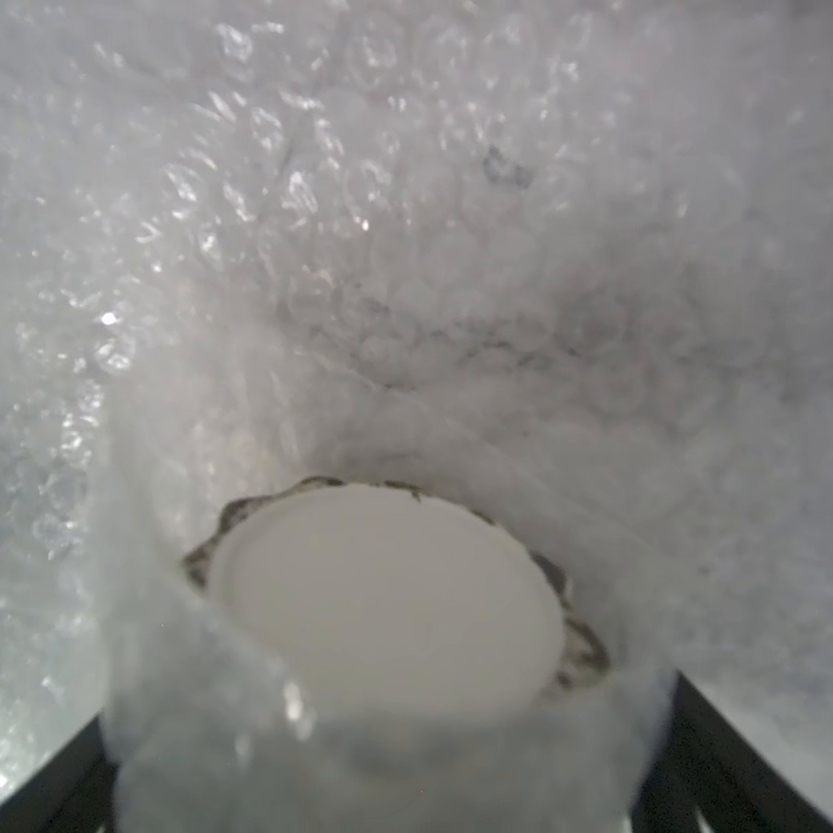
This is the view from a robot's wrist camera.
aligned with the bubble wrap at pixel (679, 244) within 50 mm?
no
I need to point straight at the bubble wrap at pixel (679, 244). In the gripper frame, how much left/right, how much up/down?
Aligning the claw with the bubble wrap at pixel (679, 244) in the gripper's frame takes 50 mm to the right and 75 mm up.
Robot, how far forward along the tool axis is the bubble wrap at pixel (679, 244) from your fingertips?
The approach-axis offset between the TCP and the bubble wrap at pixel (679, 244) is 22 mm.
